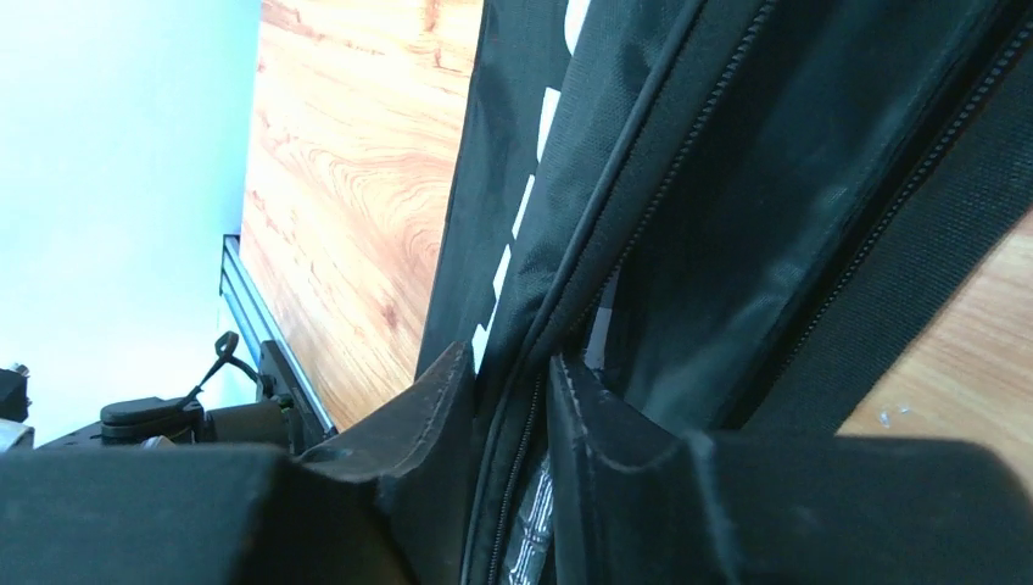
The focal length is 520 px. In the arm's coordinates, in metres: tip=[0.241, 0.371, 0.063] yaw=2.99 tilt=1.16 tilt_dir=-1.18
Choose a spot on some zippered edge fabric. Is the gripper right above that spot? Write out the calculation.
Zippered edge fabric: at (573, 306)
Going straight down, the gripper lands at: (600, 343)
Offset right in the image ≈ 0.037 m (as if seen from straight overhead; perspective puts the point's pixel left of the landing spot)
Offset up in the image ≈ 0.013 m
Image right, in the arm's axes = (cos(yaw), sin(yaw)) = (cos(2.99), sin(2.99)) = (-0.989, 0.151)
Image up, in the arm's axes = (-sin(yaw), cos(yaw)) = (-0.151, -0.989)
Move = offset right * image right + offset up * image up = 0.037 * (-0.989, 0.151) + 0.013 * (-0.151, -0.989) = (-0.039, -0.007) m
Goal = tip + move = (0.241, 0.371) + (-0.039, -0.007) = (0.202, 0.364) m
Length of the move = sqrt((-0.039)^2 + (-0.007)^2) = 0.040 m
Lined up (within 0.02 m)? 0.040 >= 0.02, so no
